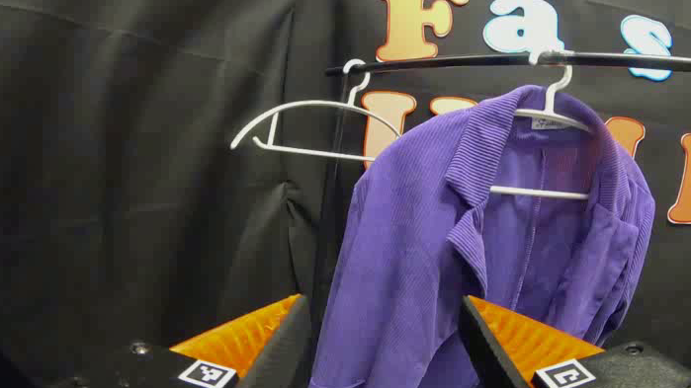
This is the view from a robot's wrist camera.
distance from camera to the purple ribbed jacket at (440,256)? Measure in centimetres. 28.7 centimetres
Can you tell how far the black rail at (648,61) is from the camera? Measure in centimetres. 18.5 centimetres
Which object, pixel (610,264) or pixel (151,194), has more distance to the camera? pixel (151,194)
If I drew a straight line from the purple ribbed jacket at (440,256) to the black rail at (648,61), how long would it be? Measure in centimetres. 32.9 centimetres
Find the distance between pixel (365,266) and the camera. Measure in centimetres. 31.2 centimetres
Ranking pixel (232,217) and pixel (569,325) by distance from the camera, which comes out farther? pixel (232,217)
